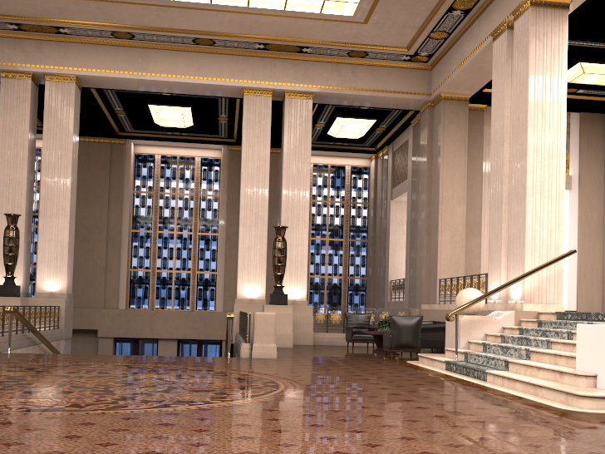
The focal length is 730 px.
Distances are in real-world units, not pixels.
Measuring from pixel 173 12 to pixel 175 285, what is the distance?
1100cm

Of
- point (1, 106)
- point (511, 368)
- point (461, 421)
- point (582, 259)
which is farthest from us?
point (582, 259)

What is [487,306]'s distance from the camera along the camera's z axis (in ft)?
45.4

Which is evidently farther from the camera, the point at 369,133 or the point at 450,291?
the point at 369,133

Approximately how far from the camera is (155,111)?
21155 mm

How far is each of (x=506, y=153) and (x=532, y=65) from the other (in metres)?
1.67

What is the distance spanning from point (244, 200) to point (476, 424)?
43.0 feet

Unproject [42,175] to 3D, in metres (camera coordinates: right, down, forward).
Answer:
(-6.22, -1.23, 17.91)

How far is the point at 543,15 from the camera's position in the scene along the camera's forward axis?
504 inches

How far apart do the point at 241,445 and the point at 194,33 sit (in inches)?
568

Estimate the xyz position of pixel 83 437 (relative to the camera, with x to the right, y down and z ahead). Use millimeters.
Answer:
(-1444, 1389, 4785)

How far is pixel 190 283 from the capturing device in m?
25.3

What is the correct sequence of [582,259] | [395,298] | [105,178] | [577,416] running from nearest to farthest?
[577,416] < [582,259] < [395,298] < [105,178]

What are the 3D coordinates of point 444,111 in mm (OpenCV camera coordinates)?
(3542, -2862, 18446)

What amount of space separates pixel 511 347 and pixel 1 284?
442 inches

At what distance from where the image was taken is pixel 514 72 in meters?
13.3

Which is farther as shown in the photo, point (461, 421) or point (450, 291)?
point (450, 291)

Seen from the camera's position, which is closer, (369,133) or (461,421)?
(461,421)

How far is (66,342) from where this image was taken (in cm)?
1771

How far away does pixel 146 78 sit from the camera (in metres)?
18.3

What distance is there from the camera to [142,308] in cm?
2500

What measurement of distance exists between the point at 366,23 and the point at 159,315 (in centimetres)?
1211

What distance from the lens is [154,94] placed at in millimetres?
20061
